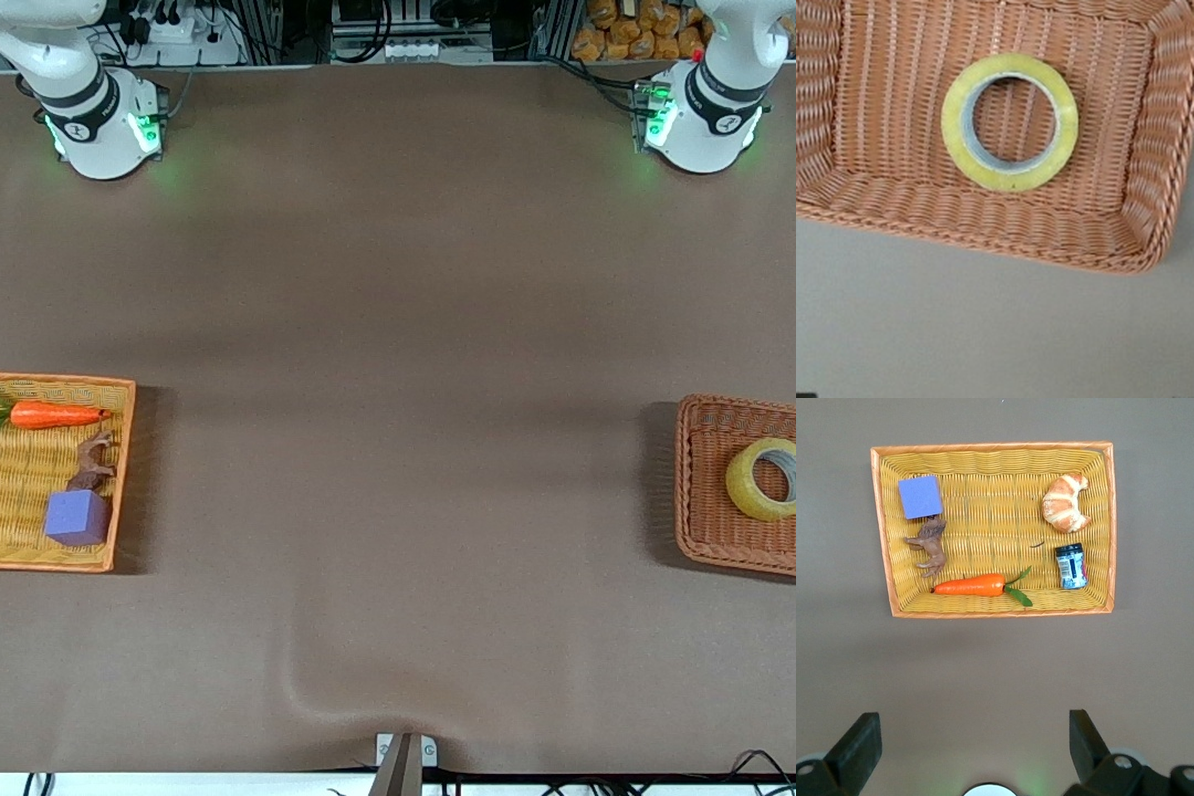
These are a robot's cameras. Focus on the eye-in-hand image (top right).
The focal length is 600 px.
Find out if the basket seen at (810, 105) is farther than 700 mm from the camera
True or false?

False

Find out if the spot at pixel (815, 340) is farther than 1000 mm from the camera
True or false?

False

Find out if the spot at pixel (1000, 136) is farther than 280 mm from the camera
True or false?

True

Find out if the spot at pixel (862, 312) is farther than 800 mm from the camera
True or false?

False

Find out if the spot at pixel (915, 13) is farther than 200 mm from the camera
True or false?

True

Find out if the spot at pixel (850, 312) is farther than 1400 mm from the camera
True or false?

False

